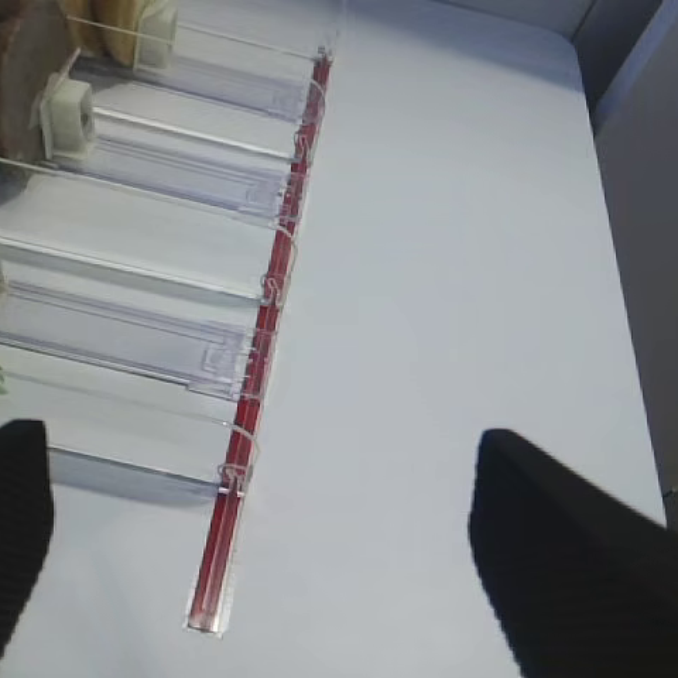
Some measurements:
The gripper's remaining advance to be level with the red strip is 101 mm.
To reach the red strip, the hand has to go left.
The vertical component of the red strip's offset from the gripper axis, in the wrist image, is 137 mm down.
